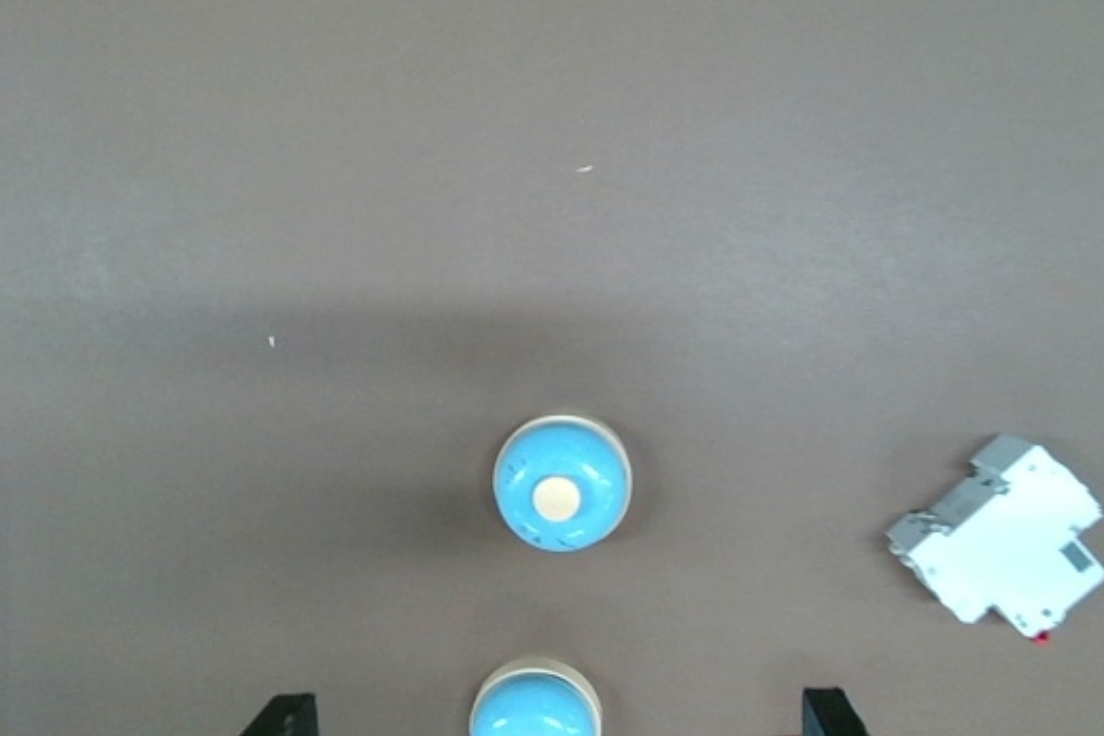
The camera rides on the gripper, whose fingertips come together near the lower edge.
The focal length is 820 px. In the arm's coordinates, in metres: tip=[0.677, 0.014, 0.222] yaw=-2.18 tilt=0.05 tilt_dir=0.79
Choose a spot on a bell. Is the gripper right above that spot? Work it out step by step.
Bell: pixel (536, 726)
Spot straight below the gripper: (605, 496)
Offset right in the image: about -0.032 m
Offset up in the image: about -0.106 m
Image right, in the arm's axes = (cos(yaw), sin(yaw)) = (cos(-2.18), sin(-2.18)) = (-0.572, -0.820)
Image up, in the arm's axes = (-sin(yaw), cos(yaw)) = (0.820, -0.572)
Move = offset right * image right + offset up * image up = -0.032 * (-0.572, -0.820) + (-0.106) * (0.820, -0.572) = (-0.069, 0.087) m
New position = tip + move = (0.677, 0.014) + (-0.069, 0.087) = (0.608, 0.101) m
Distance to move = sqrt((-0.069)^2 + 0.087^2) = 0.111 m
Lined up (within 0.02 m)? 0.111 >= 0.02, so no
